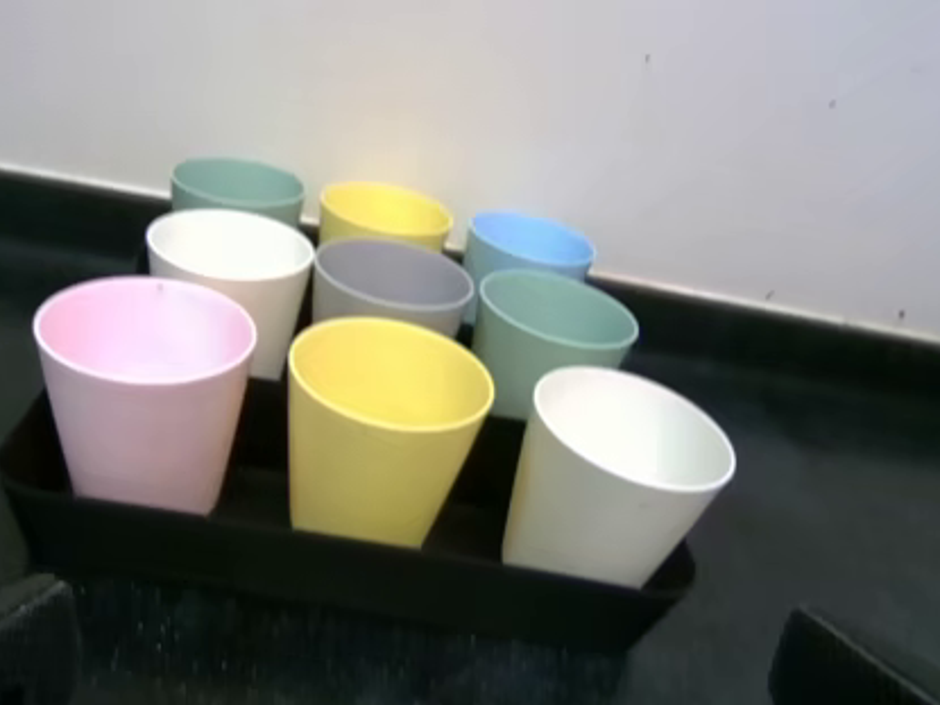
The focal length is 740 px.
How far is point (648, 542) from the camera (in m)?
0.259
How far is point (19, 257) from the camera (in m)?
0.468
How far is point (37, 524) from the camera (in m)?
0.257
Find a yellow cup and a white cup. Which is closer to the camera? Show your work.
Yellow cup: at (390, 386), depth ≈ 31.2 cm
White cup: at (576, 506), depth ≈ 25.5 cm
Comparison: 25.5 < 31.2
Closer to the camera: white cup
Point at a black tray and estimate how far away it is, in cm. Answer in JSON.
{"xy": [445, 585], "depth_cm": 27.8}
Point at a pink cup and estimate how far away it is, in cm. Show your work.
Pixel: (143, 338)
Edges: (119, 499), (153, 277)
Apparent span = √((153 − 119)² + (499 − 277)²) = 225 px
Physical span ≈ 8.9 cm
Depth = focal length × physical span ÷ apparent span = 740 × 8.9 ÷ 225 = 29.3 cm
